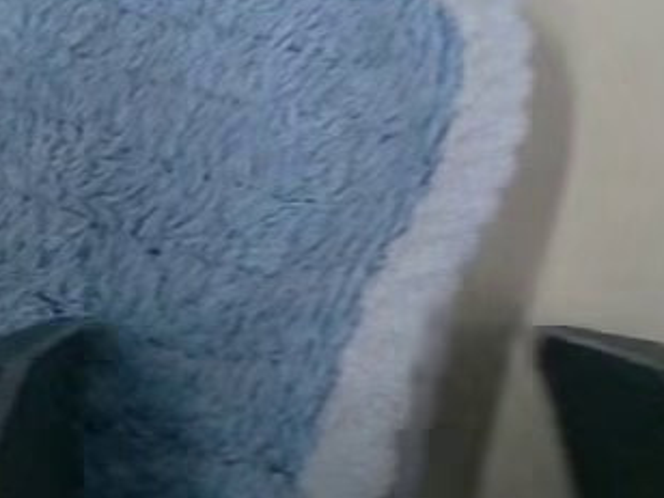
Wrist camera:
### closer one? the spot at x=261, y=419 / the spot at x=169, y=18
The spot at x=261, y=419.

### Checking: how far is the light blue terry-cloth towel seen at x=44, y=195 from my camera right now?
About 10.6 cm.

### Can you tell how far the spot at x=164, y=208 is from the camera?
About 10.4 cm.

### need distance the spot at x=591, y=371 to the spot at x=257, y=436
About 3.5 cm.

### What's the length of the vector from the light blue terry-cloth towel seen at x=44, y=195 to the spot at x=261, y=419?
About 4.1 cm.

